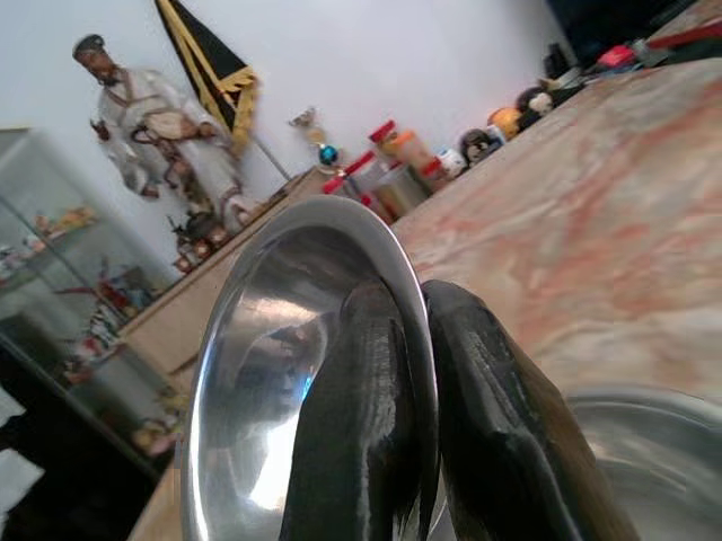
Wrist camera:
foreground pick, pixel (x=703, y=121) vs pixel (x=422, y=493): pixel (x=422, y=493)
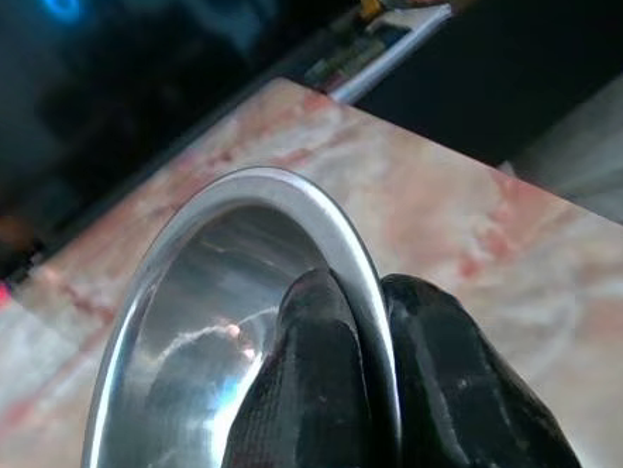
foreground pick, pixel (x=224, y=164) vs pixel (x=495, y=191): pixel (x=495, y=191)
